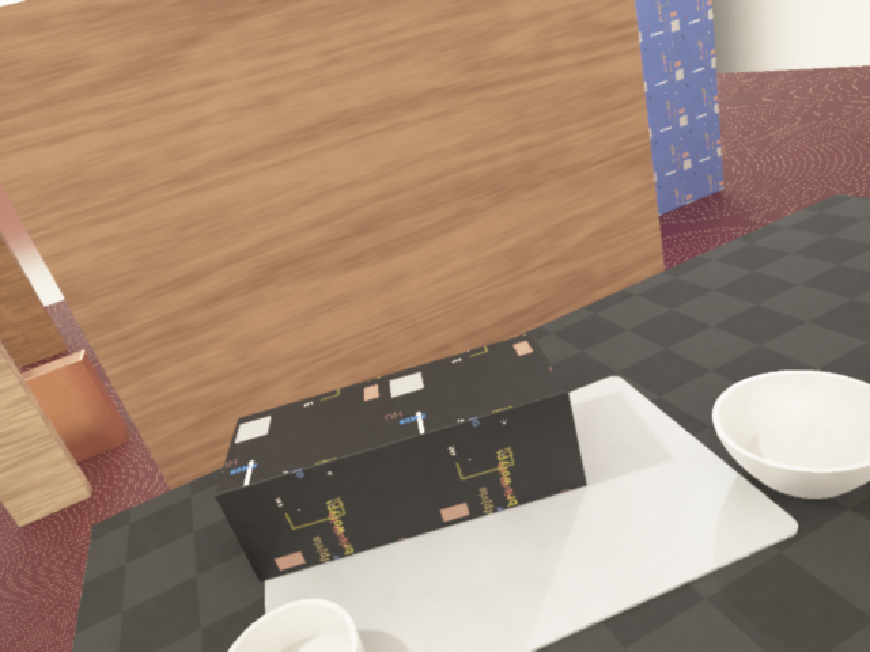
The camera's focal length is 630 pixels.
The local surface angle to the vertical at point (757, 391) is 20°.
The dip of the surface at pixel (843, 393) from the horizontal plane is 70°.
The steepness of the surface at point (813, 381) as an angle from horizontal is 73°.
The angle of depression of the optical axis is 25°.
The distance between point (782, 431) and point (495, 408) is 8 in.
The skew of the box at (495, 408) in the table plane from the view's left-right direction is 7°.
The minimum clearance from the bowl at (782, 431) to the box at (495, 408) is 3 in.
